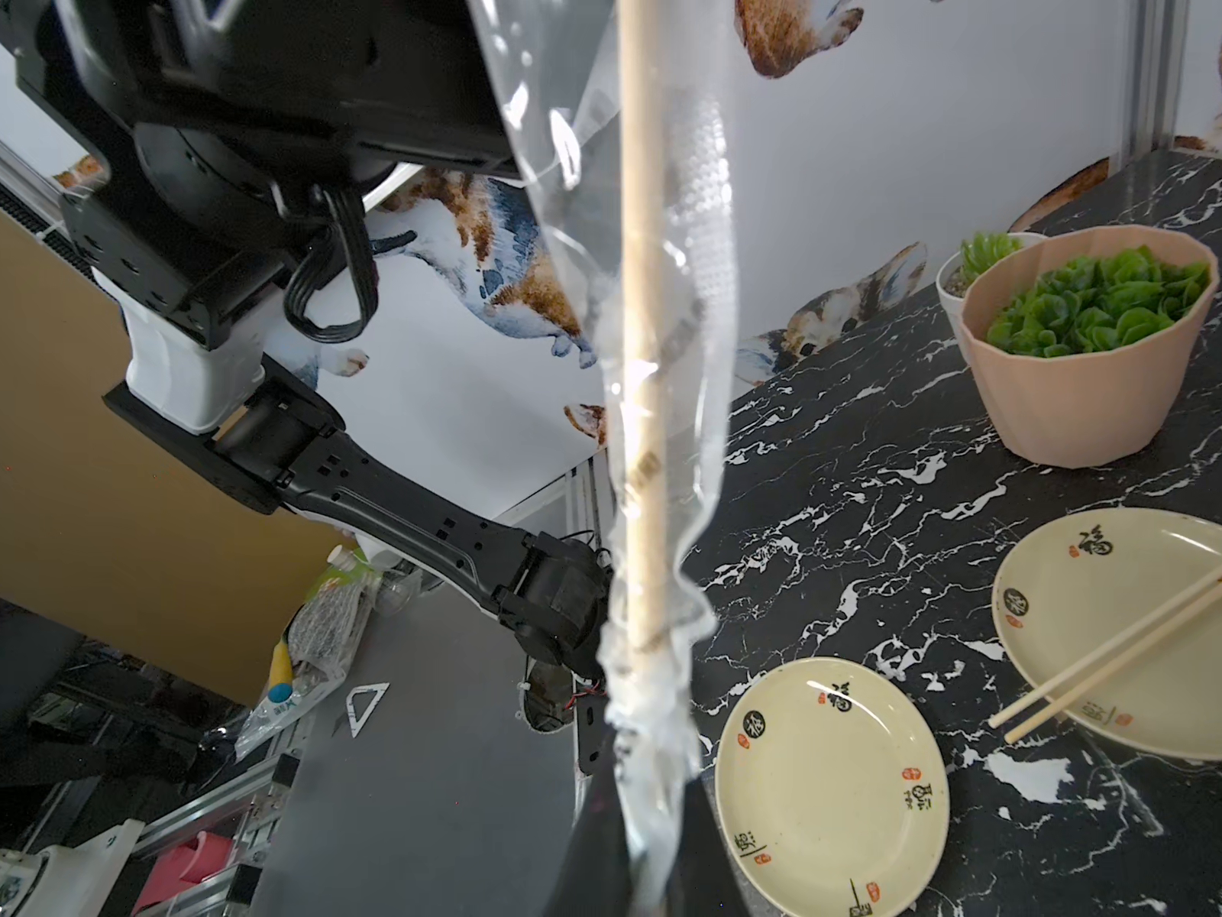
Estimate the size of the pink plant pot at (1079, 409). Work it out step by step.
True span ≈ 15.8 cm
Edges: (1074, 232), (1125, 455)
Span in pixels = √((1125 − 1074)² + (455 − 232)²) = 229 px
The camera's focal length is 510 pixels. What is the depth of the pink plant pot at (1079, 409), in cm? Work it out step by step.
Distance from the camera = focal length × true span / span in pixels = 510 × 15.8 / 229 = 35.2 cm
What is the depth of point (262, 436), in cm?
35.6
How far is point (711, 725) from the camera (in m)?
0.415
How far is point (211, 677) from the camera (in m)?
1.061
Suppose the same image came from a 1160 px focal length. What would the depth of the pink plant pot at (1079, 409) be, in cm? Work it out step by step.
Distance from the camera = focal length × true span / span in pixels = 1160 × 15.8 / 229 = 80.0 cm
